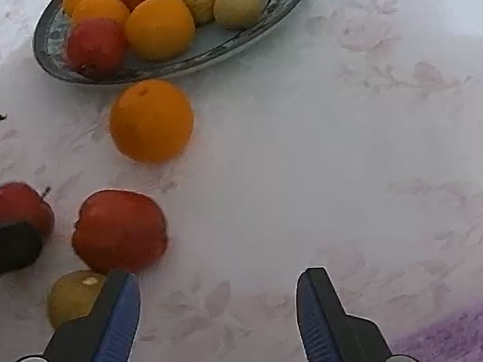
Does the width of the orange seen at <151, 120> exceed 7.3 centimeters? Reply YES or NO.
NO
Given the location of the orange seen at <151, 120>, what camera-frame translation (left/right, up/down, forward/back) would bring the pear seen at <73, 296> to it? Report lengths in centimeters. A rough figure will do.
2 centimeters right, 6 centimeters up and 4 centimeters forward
